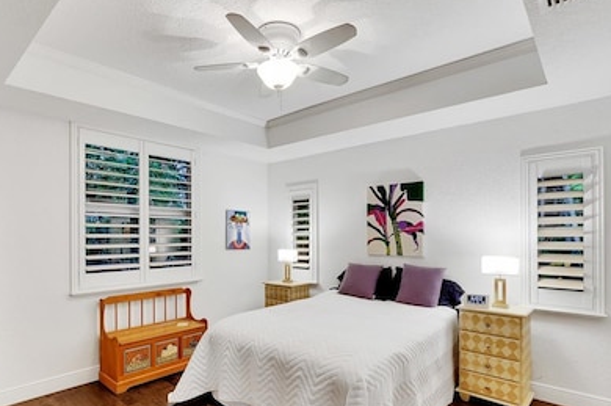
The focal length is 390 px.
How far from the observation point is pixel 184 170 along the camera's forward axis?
4.34 m

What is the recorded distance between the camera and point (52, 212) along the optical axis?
3.22m

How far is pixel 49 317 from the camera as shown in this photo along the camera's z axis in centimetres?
313

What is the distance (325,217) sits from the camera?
4.79 m

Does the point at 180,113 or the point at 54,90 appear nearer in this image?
the point at 54,90

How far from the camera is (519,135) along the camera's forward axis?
349 centimetres

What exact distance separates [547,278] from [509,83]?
1.57 metres

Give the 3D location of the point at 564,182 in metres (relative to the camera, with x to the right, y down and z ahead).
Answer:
(2.03, -0.14, 3.23)

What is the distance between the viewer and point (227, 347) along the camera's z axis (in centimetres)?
271

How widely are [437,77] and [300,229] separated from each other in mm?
2455

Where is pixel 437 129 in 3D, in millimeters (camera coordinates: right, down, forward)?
(1268, -701, 3932)

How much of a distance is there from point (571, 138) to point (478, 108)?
0.73 metres

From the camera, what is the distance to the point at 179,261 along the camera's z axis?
4232mm

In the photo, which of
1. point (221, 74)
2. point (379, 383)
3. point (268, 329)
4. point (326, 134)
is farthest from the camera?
point (326, 134)

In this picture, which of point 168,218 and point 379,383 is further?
point 168,218

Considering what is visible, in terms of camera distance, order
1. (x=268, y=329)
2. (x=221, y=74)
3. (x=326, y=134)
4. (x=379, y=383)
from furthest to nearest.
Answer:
(x=326, y=134), (x=221, y=74), (x=268, y=329), (x=379, y=383)

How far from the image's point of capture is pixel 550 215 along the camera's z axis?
3.28m

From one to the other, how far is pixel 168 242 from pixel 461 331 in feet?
9.83

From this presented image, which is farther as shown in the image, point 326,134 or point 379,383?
point 326,134

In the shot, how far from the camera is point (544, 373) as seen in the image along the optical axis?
10.6 feet

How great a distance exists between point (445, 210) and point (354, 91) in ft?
4.74

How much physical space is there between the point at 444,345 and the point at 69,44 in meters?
3.55

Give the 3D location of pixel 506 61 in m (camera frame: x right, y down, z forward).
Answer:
(1.46, -1.02, 3.04)
